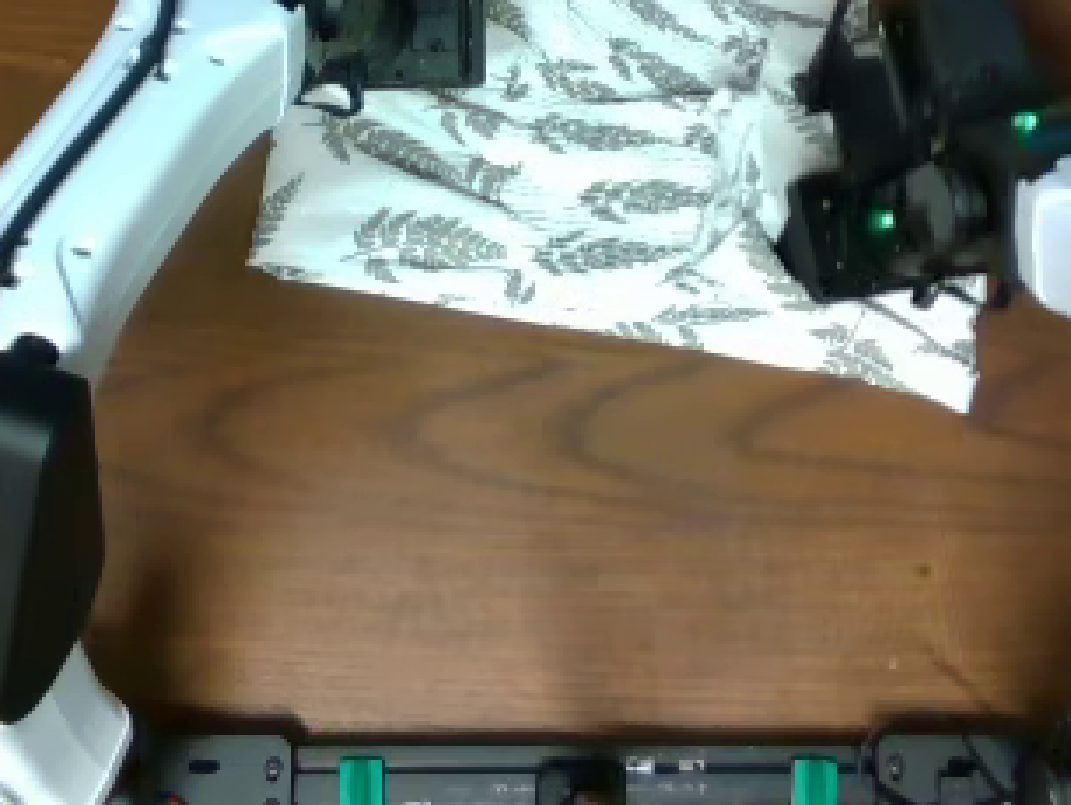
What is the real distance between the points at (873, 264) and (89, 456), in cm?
45.5
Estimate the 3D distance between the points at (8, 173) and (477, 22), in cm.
32.3
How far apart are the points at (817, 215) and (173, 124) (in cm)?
39.1
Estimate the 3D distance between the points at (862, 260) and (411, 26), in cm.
25.6
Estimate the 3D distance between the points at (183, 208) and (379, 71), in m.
0.237
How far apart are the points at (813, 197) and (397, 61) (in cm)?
22.1
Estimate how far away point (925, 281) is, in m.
0.812
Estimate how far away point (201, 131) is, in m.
0.532
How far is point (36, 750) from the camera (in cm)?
59.8
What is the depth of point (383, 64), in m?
0.757
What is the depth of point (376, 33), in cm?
70.9
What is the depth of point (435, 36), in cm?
75.9
